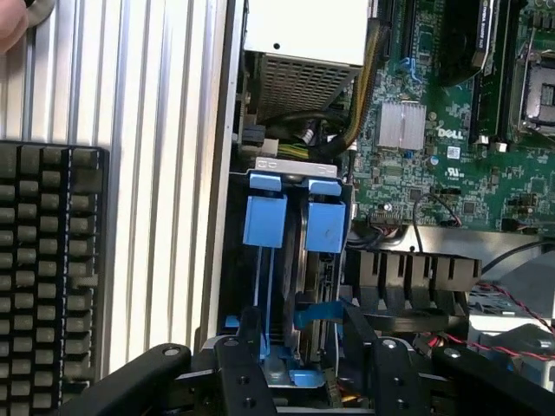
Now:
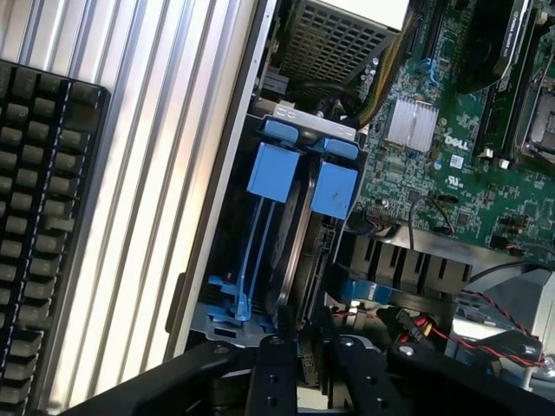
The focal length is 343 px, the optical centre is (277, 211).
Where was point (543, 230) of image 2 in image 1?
[554, 204]
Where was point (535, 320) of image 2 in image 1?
[554, 303]
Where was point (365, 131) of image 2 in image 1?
[354, 146]
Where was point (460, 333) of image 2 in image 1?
[479, 328]
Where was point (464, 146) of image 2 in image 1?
[459, 136]
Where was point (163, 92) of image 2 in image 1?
[157, 139]
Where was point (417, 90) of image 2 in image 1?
[401, 90]
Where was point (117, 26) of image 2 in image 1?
[103, 86]
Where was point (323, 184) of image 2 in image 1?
[313, 225]
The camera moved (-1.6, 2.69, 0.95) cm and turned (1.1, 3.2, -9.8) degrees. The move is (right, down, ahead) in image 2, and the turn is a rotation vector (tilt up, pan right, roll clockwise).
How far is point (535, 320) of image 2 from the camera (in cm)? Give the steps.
Match in image 1: (554, 303)
Lens distortion: small
Corrected for the turn = (554, 303) rotated by (-1.1, -3.2, 9.8) degrees = (506, 349)
Shift in x = 506 - 535 = -29 px
Pixels from centre = 506 - 277 = 229 px
Depth = (focal length * move right - pixels from centre * move ahead) / shift = (343 * (-1.6) - 229 * 0.95) / (-29) = (-548.8 - 217.55) / (-29) = -766.35 / (-29) = 26.4 cm
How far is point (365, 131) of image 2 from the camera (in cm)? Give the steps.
Match in image 1: (354, 146)
Lens distortion: small
Corrected for the turn = (354, 146) rotated by (-1.1, -3.2, 9.8) degrees = (343, 166)
Shift in y = 166 - 131 = 35 px
Pixels from centre = 166 - 211 = -45 px
Depth = (focal length * move down - pixels from centre * move ahead) / shift = (343 * 2.69 - (-45) * 0.95) / 35 = (922.67 - (-42.75)) / 35 = 965.42 / 35 = 27.6 cm
